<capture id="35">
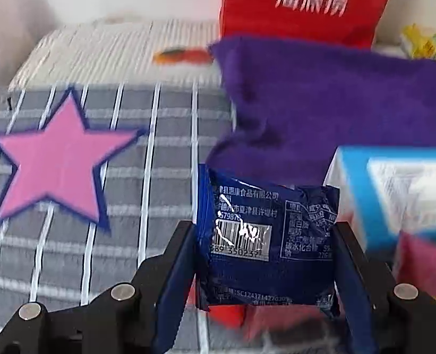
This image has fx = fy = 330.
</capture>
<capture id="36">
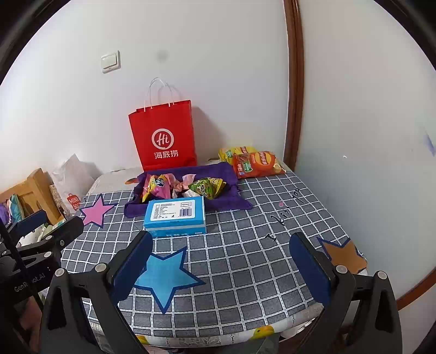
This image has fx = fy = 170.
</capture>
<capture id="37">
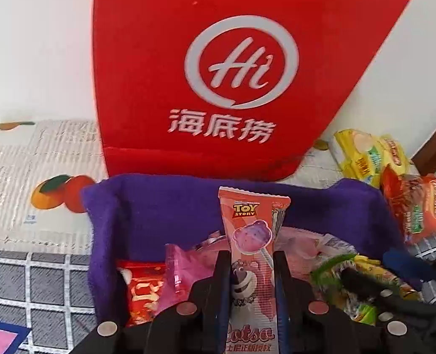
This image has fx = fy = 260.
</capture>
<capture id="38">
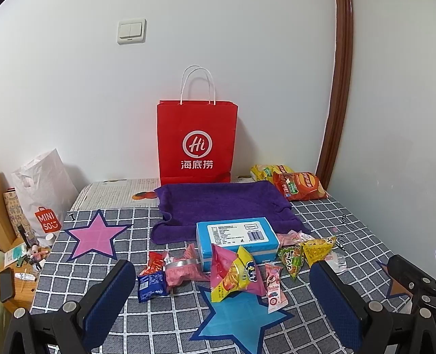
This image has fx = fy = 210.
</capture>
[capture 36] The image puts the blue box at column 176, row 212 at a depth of 39.8 cm.
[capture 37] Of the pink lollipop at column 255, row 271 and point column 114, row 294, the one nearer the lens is the pink lollipop at column 255, row 271.
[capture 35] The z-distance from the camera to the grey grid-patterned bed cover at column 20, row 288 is 20.6 cm.
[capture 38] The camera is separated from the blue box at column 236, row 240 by 38.2 cm.
